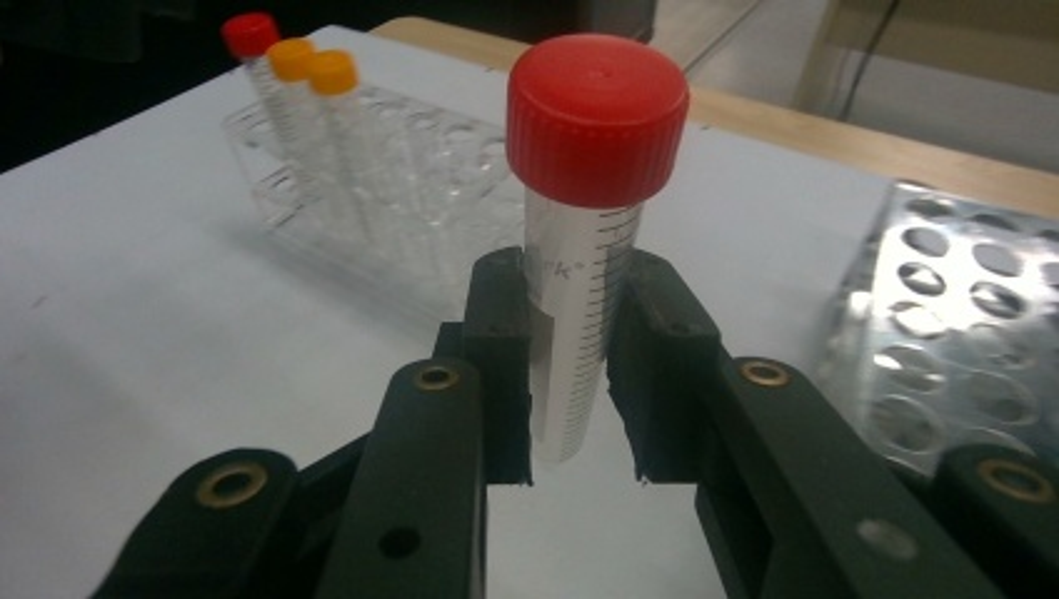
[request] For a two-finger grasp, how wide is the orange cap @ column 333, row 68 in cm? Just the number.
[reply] 1.9
